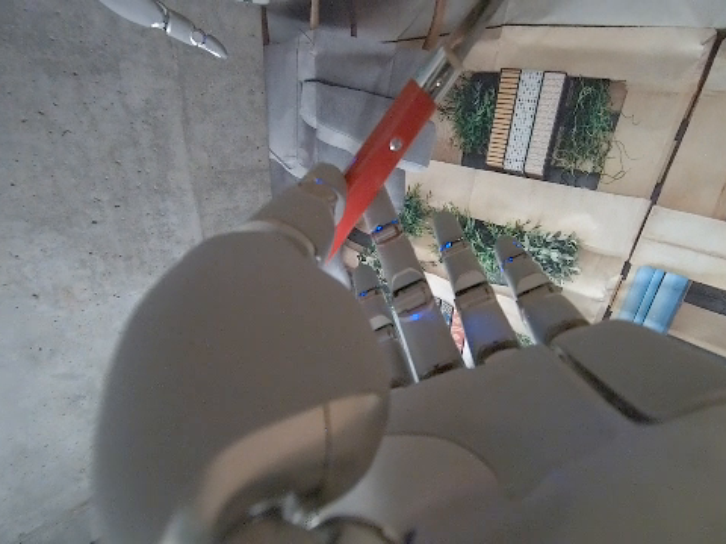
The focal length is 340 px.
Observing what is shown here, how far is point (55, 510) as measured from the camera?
1.025 m

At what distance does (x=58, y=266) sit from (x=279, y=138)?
0.550 meters

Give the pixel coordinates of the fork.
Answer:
[389,133]

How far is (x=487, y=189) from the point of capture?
53.3cm

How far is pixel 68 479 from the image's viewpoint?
3.336ft

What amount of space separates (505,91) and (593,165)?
15.7cm

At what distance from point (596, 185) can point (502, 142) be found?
14.4 cm

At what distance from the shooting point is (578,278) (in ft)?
1.661

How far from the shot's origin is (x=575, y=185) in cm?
45.8

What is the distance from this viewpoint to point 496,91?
485 millimetres

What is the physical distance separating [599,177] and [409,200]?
0.307 m

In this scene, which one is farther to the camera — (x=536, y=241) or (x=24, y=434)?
(x=24, y=434)

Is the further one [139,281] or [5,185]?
[139,281]

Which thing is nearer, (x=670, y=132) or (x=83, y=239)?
(x=670, y=132)

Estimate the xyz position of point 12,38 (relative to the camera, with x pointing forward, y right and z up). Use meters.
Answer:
(0.633, -0.575, 0.355)

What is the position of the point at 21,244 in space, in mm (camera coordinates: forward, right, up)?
(747, -674, 50)

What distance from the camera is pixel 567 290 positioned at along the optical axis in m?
0.521

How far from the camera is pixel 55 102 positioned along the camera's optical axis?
0.697m
